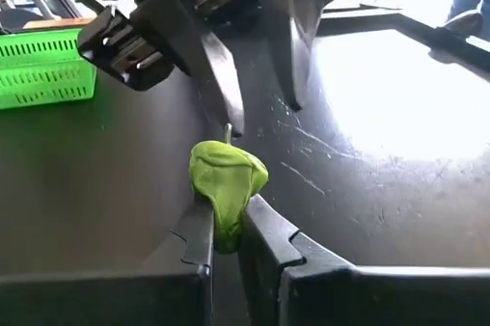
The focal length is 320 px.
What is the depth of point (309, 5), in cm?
15.1
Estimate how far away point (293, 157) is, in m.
0.305
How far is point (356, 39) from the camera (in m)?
0.555
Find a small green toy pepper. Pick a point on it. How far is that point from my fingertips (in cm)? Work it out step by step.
Where the fingertips would meet: pixel (230, 207), depth ≈ 10.9 cm
Small green toy pepper: pixel (227, 176), depth ≈ 10.0 cm
Forward = object depth − fingertip depth = 10.0 − 10.9 = -0.9 cm
Right of the fingertips ≈ -0.2 cm
Down from the fingertips ≈ -1.2 cm
Distance = √(forward² + right² + down²) = √((-0.9)² + (-0.2)² + (-1.2)²) = 1.5 cm
